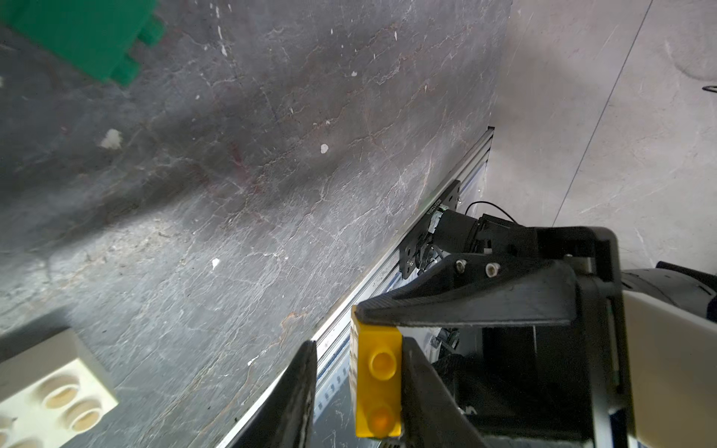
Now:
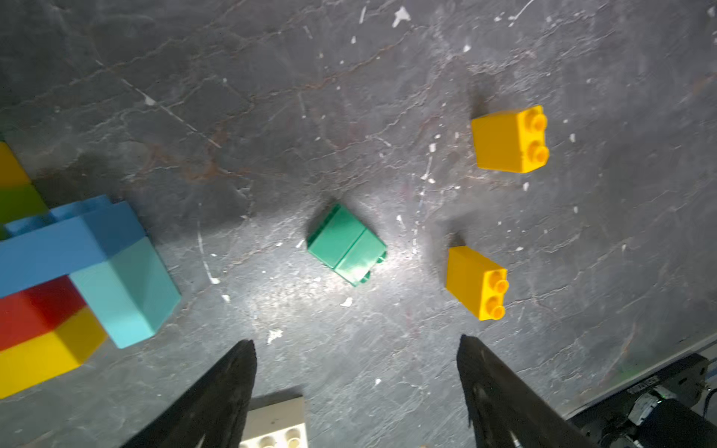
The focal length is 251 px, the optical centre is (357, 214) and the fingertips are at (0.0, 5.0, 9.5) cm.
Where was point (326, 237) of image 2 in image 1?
out of view
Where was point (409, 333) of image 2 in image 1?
[246, 188]
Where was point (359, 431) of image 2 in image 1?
[205, 334]
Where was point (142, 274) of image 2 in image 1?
out of view
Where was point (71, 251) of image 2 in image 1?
out of view
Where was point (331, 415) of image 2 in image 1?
[148, 334]
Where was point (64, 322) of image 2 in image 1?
out of view
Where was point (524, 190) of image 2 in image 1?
out of view
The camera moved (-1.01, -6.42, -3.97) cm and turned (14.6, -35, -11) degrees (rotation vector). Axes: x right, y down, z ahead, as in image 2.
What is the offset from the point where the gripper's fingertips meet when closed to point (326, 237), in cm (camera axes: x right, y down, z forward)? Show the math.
Same point in image 1: out of view, so can't triangulate
Estimated depth: about 14.3 cm
Right of the camera = (x - centre x) * depth / focal length = (326 - 357) * 14.3 / 251 = -1.8 cm
Down from the camera = (y - centre y) * depth / focal length = (237 - 214) * 14.3 / 251 = 1.3 cm
From the fingertips = (right, down, depth) - fingertips = (-1.8, 1.3, 14.3) - (0.0, 5.0, 9.5) = (-1.8, -3.7, 4.8) cm
If I closed now, would that point be between the fingertips? no
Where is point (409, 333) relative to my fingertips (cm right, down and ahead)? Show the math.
Same point in image 1: (246, 188)
Lens distortion: small, but non-square pixels can throw off triangulation
Estimated depth: about 19.2 cm
Right of the camera: about 4.0 cm
Down from the camera: about 8.6 cm
From the fingertips = (right, down, depth) - fingertips = (4.0, 8.6, 19.2) - (0.0, 5.0, 9.5) = (4.0, 3.6, 9.7) cm
If I closed now, would that point be between the fingertips? no
